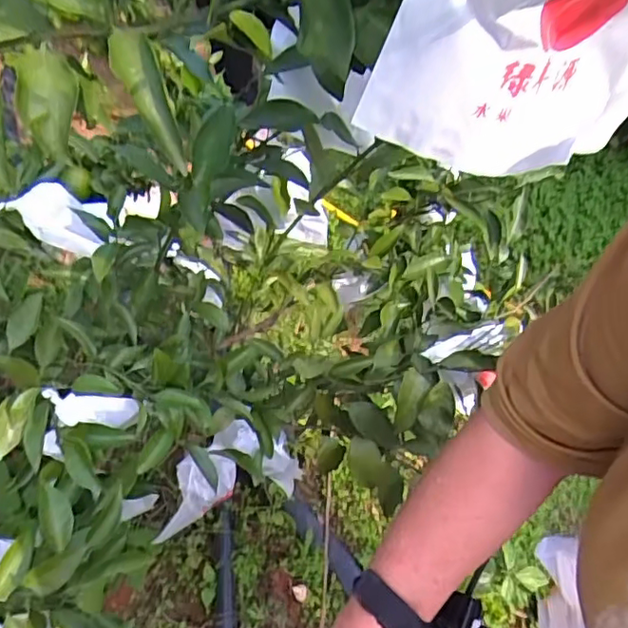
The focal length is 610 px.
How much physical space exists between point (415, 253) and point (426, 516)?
21.35 inches

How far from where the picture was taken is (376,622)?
1.336ft

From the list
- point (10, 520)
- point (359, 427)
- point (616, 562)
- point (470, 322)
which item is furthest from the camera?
point (10, 520)

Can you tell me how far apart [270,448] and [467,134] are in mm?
526

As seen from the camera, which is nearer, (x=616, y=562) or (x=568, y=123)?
(x=616, y=562)

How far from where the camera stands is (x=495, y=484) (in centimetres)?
41.7

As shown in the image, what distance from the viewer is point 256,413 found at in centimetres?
73.9

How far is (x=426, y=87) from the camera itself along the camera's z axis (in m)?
0.296

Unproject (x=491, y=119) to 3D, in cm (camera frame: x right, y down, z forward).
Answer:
(8.8, -9.6, 30.2)

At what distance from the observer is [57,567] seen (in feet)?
1.995

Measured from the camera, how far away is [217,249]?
76.9cm

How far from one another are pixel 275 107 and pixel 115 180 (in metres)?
0.554

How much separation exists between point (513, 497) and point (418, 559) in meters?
0.078

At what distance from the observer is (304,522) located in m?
1.249

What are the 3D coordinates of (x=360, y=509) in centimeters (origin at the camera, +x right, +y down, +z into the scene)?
(9.7, 41.0, 126.5)

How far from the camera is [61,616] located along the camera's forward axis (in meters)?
0.601

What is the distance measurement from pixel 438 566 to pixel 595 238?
1494 mm

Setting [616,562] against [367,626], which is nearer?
[616,562]

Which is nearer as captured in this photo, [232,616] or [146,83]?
[146,83]

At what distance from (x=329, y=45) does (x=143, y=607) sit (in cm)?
114.6

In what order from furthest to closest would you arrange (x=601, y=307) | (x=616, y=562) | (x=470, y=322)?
(x=470, y=322) → (x=601, y=307) → (x=616, y=562)

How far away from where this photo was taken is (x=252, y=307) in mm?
859

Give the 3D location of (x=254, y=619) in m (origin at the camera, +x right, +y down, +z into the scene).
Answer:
(-0.114, 0.585, 1.150)
